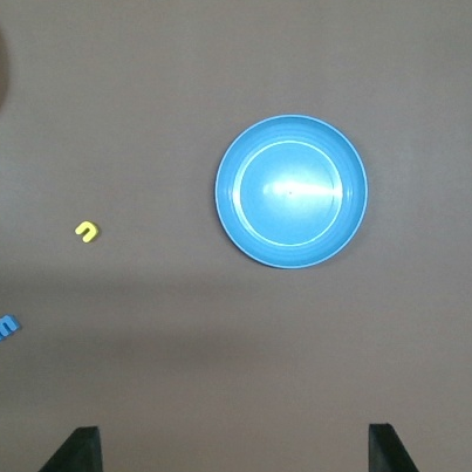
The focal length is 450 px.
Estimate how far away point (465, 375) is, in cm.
63.7
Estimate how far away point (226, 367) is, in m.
0.631
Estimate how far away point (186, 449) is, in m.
0.641
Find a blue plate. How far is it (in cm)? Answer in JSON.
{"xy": [291, 177], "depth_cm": 60.2}
